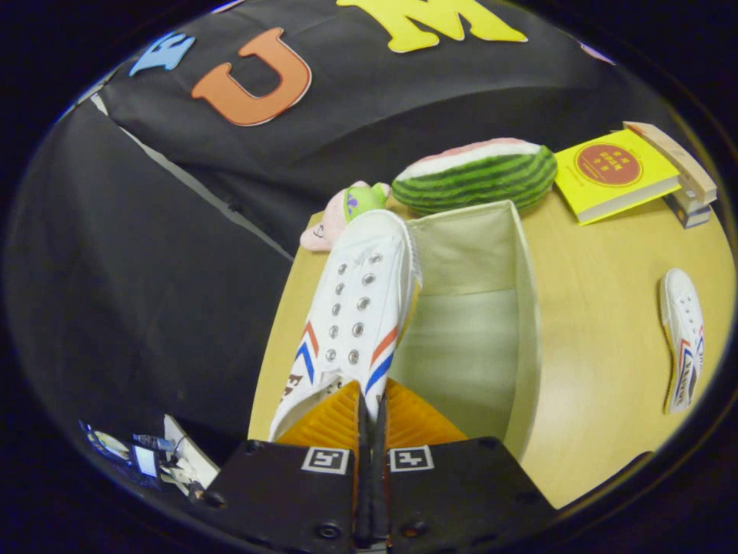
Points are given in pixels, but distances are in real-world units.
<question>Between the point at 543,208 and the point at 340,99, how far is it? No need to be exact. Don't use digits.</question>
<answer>twenty-one inches</answer>
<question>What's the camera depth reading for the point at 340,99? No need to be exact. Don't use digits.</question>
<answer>seventeen inches</answer>
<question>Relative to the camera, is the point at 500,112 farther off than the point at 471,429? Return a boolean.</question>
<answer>true</answer>
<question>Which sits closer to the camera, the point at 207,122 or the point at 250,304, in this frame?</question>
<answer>the point at 207,122</answer>
